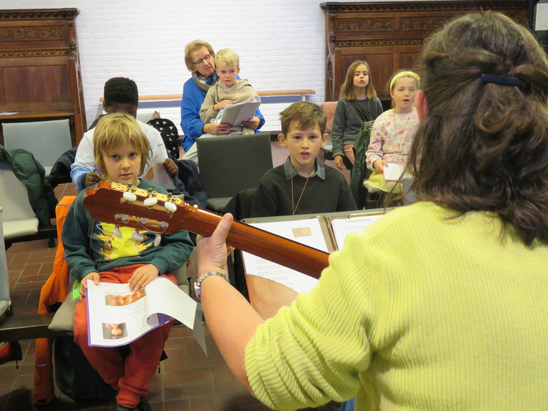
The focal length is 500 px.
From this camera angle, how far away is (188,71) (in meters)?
7.59

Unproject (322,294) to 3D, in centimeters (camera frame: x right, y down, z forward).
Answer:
(7, 13, 71)

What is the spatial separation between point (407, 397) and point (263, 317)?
0.71 meters

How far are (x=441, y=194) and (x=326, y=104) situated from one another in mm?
5029

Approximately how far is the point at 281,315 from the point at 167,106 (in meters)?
7.29

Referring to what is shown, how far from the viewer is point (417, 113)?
80 centimetres

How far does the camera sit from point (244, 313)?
886 millimetres

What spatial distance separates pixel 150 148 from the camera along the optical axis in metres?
2.26

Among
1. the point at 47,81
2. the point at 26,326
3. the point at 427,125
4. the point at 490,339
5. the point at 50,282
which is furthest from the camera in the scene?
the point at 47,81

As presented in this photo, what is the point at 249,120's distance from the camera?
3.73 metres

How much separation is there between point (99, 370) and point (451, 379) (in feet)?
4.93

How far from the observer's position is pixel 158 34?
24.4 ft

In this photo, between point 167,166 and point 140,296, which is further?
point 167,166

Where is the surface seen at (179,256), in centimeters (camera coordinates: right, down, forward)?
(-38, 21, 201)

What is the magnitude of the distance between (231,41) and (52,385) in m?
6.42

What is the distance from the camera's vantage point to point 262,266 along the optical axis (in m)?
1.55

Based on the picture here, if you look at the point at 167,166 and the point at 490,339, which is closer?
the point at 490,339

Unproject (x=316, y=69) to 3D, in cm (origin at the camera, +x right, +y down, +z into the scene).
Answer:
(67, -217, 793)

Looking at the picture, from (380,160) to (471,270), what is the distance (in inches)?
110

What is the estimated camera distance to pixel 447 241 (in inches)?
25.8

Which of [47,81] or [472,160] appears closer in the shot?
[472,160]

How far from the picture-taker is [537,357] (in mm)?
628

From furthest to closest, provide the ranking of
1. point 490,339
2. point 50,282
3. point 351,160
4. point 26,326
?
point 351,160
point 50,282
point 26,326
point 490,339
